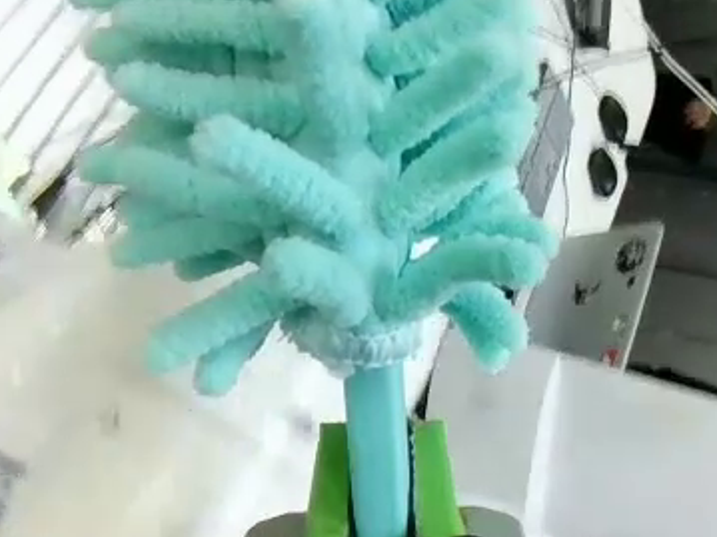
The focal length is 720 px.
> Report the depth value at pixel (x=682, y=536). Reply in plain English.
Along the camera's viewing axis, pixel (x=682, y=536) is 50.5 cm out.
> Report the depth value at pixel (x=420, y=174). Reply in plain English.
Along the camera's viewing axis, pixel (x=420, y=174) is 10.1 cm out.
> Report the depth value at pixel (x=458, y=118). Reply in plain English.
Along the camera's viewing axis, pixel (x=458, y=118) is 10.2 cm out.
